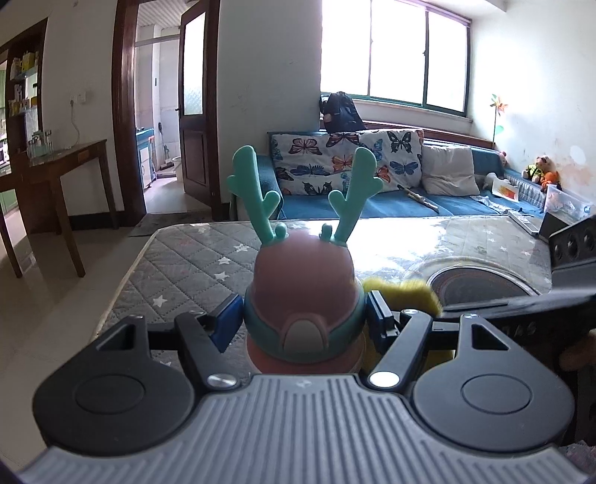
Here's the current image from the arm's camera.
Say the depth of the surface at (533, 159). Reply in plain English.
It's about 1.97 m away.
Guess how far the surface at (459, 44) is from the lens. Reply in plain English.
Somewhere near 2.45 m.
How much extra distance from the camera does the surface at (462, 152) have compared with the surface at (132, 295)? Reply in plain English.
The surface at (462, 152) sits 1.71 m further back.
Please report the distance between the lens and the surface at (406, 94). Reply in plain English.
The surface at (406, 94) sits about 2.72 m away.
